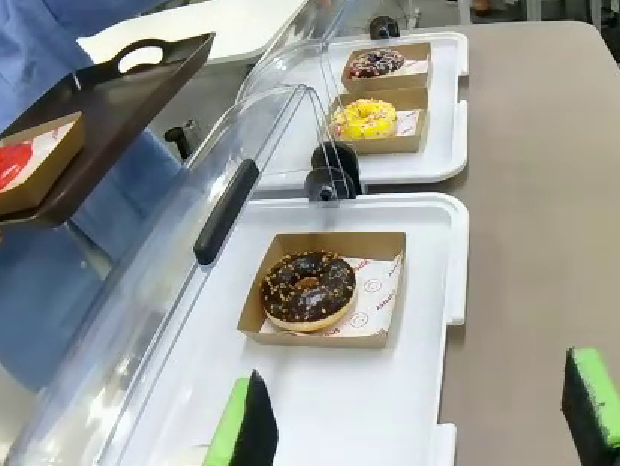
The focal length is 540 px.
Tell me the width of the cardboard box seen at (376, 246) in the real world. (Unit: inches)
5.6
which one is more distant the cardboard box seen at (376, 246) or the chocolate donut seen at (379, 62)
chocolate donut
